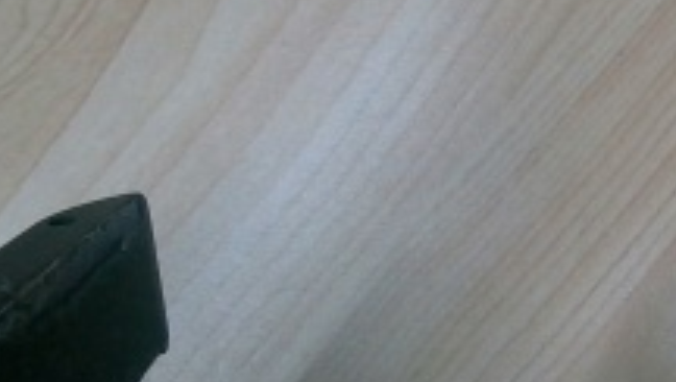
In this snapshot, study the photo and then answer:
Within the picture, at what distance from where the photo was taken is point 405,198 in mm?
134

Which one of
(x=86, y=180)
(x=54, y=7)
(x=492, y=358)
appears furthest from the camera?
(x=54, y=7)

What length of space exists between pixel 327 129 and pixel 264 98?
1.6cm

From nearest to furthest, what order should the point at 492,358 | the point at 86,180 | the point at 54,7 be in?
the point at 492,358 → the point at 86,180 → the point at 54,7

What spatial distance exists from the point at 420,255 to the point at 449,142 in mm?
25

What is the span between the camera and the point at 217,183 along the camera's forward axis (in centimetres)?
14.2

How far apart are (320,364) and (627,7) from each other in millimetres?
102

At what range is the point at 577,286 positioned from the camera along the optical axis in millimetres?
121

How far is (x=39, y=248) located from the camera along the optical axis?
78mm

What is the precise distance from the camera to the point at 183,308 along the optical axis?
13.1 centimetres

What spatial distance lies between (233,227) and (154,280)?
4.9 cm

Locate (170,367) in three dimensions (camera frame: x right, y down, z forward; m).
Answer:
(-0.029, 0.032, 0.126)

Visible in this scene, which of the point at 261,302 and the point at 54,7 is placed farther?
the point at 54,7

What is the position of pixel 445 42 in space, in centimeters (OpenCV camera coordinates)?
(2.4, -3.3, 14.9)

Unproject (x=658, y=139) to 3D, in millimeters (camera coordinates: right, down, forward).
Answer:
(66, -11, 132)

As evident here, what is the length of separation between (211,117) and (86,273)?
0.250 ft

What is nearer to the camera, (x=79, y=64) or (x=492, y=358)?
(x=492, y=358)

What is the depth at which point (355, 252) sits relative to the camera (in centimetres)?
13.1

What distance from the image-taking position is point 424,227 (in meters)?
0.131

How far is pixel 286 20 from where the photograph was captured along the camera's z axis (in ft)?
0.517

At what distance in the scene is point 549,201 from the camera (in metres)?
0.129

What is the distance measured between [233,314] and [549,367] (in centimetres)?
5.9

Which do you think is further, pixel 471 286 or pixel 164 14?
pixel 164 14
